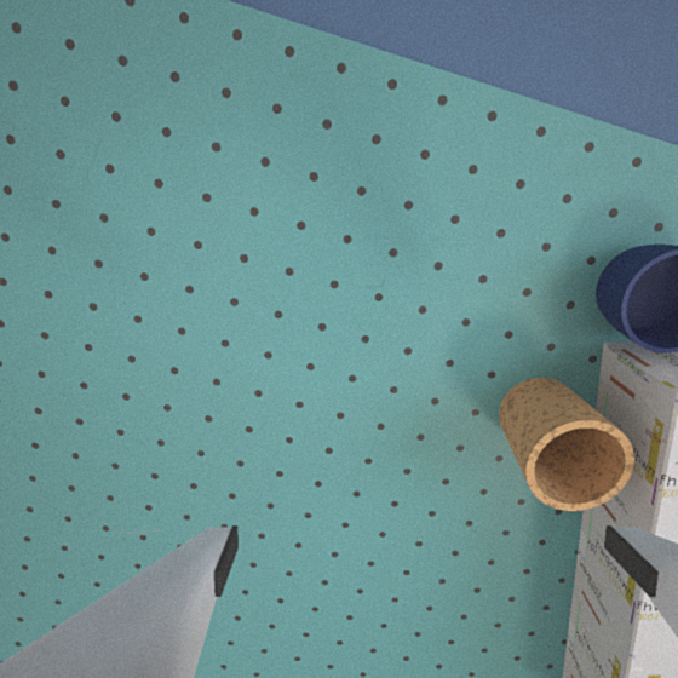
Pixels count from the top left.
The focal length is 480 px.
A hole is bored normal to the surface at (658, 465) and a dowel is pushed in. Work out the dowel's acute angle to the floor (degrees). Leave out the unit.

2

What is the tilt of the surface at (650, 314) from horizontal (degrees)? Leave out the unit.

0

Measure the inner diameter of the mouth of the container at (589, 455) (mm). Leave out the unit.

29

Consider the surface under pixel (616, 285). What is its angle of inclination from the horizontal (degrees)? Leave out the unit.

88

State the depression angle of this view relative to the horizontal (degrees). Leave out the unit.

71

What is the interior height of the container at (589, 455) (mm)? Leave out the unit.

34

